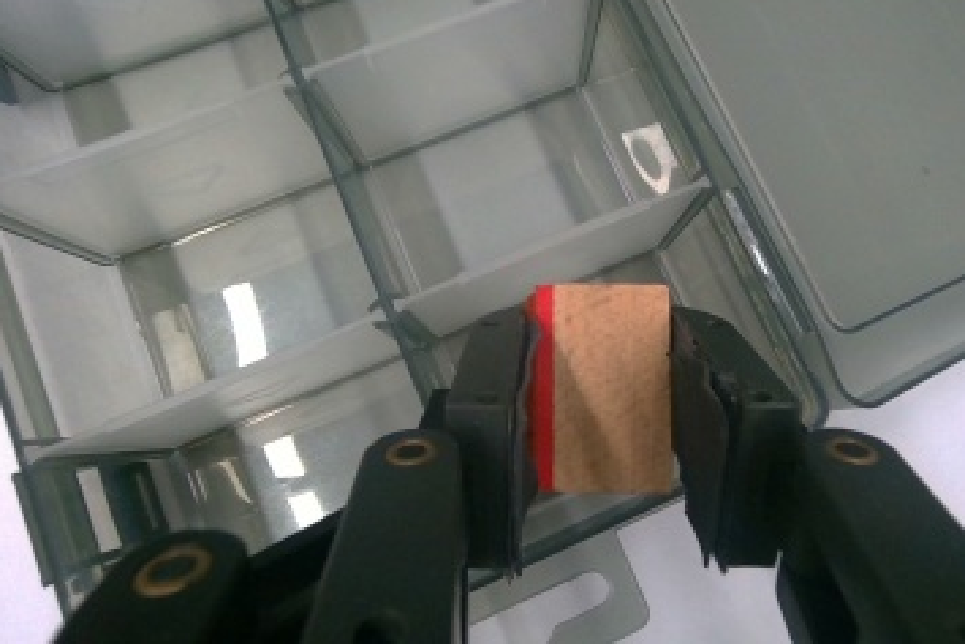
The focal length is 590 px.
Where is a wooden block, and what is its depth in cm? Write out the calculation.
Location: (599, 395)
Edge pixels: (602, 286), (602, 490)
Span in the image = 490 − 286 = 204 px
Real span ≈ 2.9 cm
Depth = focal length × real span ÷ span in the image = 590 × 2.9 ÷ 204 = 8.4 cm
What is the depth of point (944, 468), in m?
0.15
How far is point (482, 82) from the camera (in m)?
0.14
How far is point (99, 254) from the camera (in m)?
0.14
